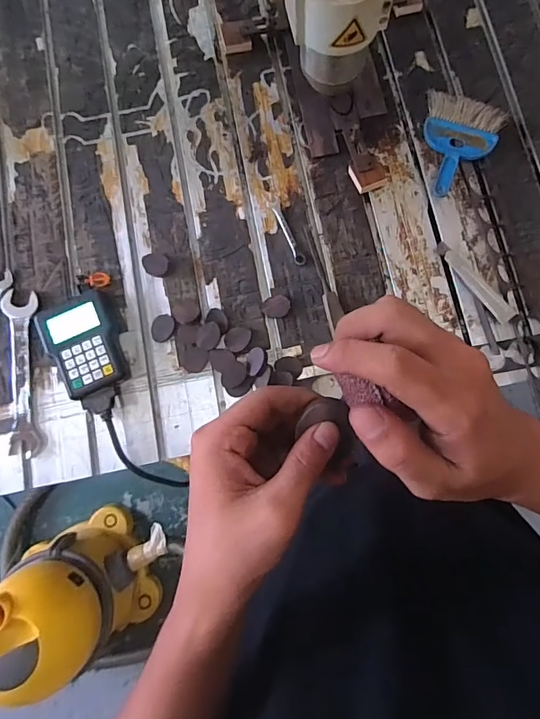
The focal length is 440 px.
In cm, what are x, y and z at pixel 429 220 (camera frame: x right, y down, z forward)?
(27.1, -23.9, 69.7)

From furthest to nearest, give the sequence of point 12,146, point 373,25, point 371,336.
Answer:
point 12,146 → point 373,25 → point 371,336

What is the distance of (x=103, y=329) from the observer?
0.696 metres

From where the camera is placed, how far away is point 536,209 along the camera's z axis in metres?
0.677

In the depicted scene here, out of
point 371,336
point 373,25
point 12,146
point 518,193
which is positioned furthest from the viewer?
point 12,146

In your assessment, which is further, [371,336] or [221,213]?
[221,213]

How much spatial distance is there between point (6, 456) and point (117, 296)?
29.1cm

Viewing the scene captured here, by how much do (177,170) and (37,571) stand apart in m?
0.950

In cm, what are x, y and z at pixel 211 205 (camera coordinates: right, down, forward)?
(-9.8, -26.8, 73.0)

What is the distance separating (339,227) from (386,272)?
4.29 inches

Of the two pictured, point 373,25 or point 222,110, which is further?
point 222,110

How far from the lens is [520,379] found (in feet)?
2.170

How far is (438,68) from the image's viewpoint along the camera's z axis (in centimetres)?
70.7

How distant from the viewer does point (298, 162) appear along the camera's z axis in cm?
72.4

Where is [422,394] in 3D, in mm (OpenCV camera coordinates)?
(70, 14, 198)

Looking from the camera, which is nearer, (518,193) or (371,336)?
(371,336)

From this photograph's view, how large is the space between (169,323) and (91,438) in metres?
0.208

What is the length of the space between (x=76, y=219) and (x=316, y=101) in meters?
0.456

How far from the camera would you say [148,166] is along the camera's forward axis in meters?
0.743

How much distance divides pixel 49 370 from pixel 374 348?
656 millimetres

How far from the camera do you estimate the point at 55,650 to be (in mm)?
1108

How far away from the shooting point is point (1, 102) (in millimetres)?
774

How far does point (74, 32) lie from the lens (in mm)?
768
